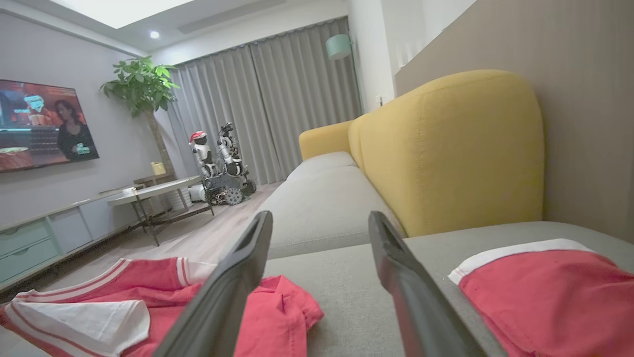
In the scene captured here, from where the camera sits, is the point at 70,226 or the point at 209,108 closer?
the point at 70,226

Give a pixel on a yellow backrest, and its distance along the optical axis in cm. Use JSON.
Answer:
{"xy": [445, 149], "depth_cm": 54.3}

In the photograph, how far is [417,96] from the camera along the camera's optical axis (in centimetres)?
57.8

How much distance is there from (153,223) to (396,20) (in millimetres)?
2766

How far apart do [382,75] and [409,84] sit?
0.65 meters

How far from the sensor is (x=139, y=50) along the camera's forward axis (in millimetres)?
3395

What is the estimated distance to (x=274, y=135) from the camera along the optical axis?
3771mm

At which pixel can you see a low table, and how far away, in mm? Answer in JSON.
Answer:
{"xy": [153, 190], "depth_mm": 2022}

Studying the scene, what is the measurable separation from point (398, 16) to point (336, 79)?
1982 millimetres

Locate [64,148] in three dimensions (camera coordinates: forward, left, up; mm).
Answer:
(2136, 2320, 453)

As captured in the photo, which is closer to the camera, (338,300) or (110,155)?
(338,300)

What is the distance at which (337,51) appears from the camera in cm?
294.9

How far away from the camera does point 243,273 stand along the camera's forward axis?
80 millimetres

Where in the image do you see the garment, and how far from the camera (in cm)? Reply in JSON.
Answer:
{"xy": [277, 307], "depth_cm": 27.9}

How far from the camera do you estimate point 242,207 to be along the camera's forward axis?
2.75 meters

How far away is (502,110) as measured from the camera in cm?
51.2

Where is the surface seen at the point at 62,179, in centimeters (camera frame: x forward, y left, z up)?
(212.4, 231.8, 16.6)

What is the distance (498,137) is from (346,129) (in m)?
2.37

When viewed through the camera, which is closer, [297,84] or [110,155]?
[110,155]

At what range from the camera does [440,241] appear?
45.7cm
